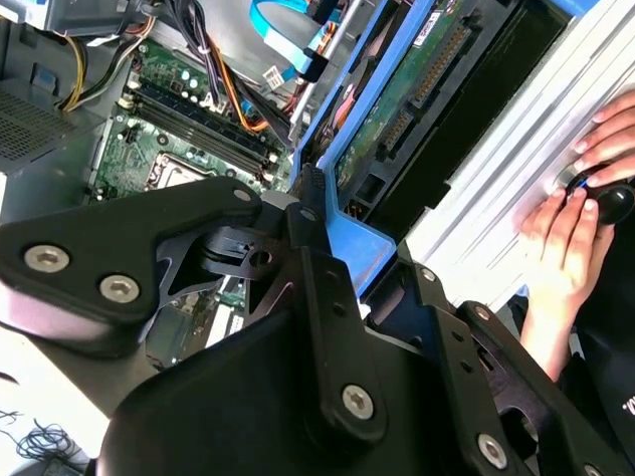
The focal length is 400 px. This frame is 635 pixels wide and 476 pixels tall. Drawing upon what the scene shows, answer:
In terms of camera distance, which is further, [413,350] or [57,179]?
[57,179]

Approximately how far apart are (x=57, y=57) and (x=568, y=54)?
48.7 cm

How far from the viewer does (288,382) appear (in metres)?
0.069

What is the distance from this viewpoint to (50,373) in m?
0.062

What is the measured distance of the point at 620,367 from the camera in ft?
1.659

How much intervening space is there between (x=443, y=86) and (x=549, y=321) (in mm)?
466

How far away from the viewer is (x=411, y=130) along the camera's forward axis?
12.7 cm

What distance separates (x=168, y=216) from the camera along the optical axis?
87mm

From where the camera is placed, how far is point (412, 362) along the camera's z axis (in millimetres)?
89

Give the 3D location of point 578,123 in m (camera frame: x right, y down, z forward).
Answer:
(0.273, -0.120, 0.411)

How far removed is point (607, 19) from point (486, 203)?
0.202 metres

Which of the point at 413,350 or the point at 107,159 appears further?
the point at 107,159

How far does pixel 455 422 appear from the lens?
70 millimetres

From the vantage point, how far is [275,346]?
0.075 metres

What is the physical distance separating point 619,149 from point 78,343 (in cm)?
47.3

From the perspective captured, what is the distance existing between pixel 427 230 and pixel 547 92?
187 mm

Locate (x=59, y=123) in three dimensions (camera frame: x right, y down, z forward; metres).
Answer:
(-0.231, -0.103, 0.353)

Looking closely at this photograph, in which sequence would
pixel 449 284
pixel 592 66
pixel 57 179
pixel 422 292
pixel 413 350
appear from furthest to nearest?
pixel 449 284 → pixel 592 66 → pixel 57 179 → pixel 422 292 → pixel 413 350

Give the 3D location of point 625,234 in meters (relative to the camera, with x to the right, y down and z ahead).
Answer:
(0.383, -0.004, 0.489)

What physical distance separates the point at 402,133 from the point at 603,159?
0.377 m

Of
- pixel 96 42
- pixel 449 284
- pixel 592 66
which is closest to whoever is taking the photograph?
pixel 96 42

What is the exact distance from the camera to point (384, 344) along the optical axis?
90mm

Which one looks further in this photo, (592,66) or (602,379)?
(602,379)
